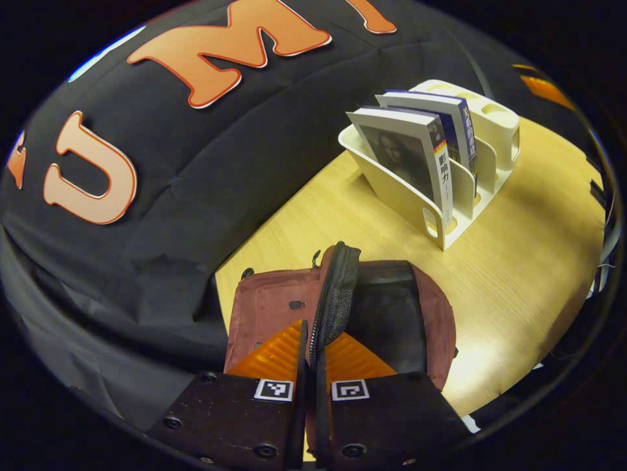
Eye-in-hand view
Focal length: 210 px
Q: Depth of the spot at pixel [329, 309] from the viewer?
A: 5.0in
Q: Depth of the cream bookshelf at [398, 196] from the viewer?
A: 13.5in
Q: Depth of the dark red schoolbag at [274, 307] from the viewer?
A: 14.3in
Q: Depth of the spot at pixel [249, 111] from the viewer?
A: 14.4in
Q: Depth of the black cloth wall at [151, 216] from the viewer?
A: 16.3in
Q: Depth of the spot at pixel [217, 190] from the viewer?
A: 18.6in
